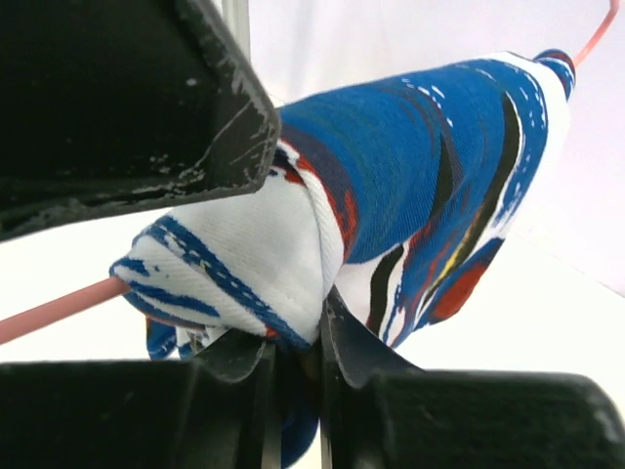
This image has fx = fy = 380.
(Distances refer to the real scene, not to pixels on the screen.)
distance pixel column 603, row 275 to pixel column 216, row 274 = 24.9 inches
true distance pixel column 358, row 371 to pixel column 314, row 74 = 21.0 inches
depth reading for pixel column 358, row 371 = 2.7 inches
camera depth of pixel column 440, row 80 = 5.5 inches
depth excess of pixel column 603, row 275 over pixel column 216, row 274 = 17.8 inches
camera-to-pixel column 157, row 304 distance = 3.6 inches
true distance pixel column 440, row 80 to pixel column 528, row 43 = 13.0 inches
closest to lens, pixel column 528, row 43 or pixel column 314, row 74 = Pixel column 528, row 43
